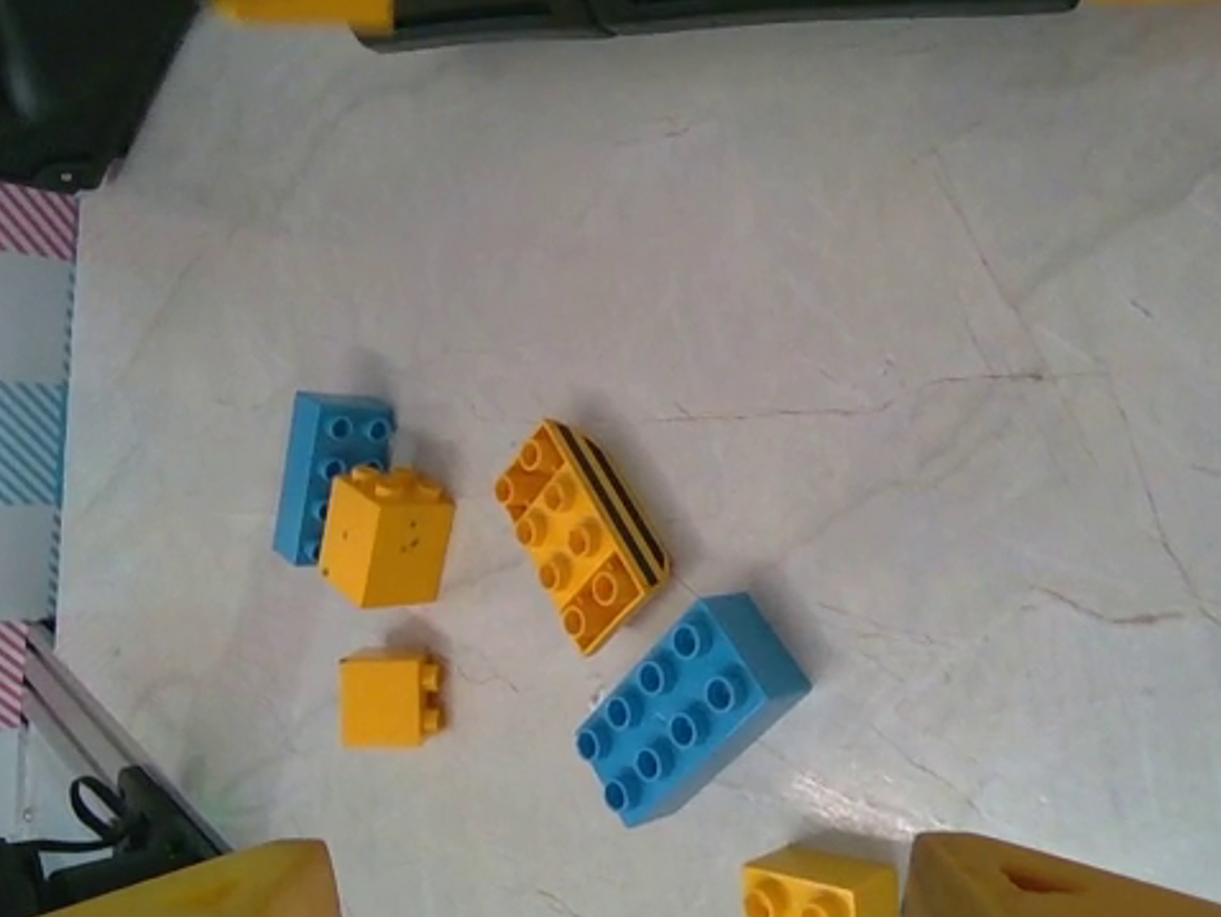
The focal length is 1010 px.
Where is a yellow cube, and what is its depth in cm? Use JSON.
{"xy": [389, 522], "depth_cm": 34.0}
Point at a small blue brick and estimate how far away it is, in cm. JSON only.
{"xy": [719, 678], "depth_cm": 24.4}
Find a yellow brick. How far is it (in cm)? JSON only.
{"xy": [821, 913], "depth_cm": 22.8}
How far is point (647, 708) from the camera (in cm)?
26.7
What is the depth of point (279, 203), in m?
0.445
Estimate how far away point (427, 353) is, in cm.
36.7
